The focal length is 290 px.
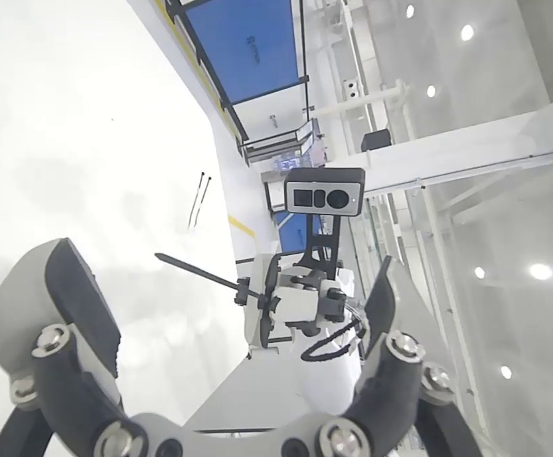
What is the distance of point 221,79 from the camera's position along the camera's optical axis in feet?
7.438

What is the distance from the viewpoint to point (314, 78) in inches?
161.77

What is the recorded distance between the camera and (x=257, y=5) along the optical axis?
179.2cm

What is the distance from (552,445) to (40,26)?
4.928 meters

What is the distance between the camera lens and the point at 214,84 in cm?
230.8

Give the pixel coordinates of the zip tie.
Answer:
(204, 192)

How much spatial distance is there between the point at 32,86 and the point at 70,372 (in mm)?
246

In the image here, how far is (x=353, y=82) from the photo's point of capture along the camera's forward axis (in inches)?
163.51

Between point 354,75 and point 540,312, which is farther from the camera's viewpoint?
point 354,75

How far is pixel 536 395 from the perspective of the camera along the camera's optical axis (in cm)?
355.5

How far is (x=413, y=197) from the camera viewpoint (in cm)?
449.1

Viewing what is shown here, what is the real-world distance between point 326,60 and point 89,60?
443.1cm

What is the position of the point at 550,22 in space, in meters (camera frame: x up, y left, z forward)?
(1.767, -2.266, 2.977)

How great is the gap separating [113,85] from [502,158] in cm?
331.2

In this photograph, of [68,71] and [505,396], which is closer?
[68,71]

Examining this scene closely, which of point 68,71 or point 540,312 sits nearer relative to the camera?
point 68,71

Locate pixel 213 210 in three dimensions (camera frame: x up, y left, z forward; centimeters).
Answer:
(3.8, 14.1, 61.9)

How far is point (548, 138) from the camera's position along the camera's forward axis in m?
2.740
